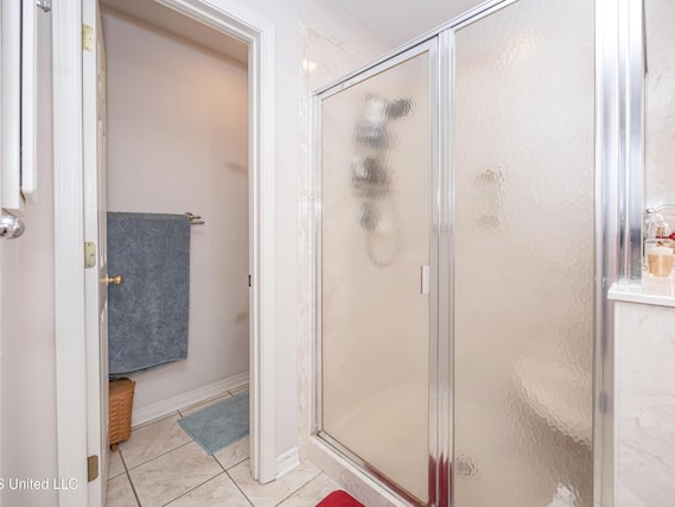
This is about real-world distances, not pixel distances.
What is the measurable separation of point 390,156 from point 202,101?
1.70 m

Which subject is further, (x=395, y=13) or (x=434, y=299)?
(x=395, y=13)

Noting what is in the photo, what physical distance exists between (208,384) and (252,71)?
83.8 inches

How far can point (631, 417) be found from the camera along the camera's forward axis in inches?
26.6

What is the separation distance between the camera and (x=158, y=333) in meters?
2.07

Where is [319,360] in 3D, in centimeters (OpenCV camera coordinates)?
(-9, 59, 172)

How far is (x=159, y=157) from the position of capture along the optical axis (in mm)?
2151

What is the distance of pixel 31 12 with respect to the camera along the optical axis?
69 cm

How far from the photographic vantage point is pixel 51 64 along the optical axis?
3.55 ft

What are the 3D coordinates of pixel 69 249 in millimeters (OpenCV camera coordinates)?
(-911, -12, 1117)

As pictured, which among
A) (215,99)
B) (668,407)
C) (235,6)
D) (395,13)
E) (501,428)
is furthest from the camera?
(215,99)

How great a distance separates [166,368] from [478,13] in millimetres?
2594

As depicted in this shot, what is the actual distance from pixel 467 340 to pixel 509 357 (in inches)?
5.8

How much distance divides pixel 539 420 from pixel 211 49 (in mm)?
2899

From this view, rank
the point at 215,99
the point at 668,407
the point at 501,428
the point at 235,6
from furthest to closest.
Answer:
the point at 215,99
the point at 235,6
the point at 501,428
the point at 668,407

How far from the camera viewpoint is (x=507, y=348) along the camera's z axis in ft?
3.23

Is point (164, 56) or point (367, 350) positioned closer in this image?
point (367, 350)

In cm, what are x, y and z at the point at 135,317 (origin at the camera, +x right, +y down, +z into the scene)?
(-125, 40, 201)

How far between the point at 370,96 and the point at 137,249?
1.66 m

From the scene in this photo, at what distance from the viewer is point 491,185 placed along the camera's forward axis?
1.02 m

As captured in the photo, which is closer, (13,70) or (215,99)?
(13,70)

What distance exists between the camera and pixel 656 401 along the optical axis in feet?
2.11

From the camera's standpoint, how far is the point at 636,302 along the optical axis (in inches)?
26.4
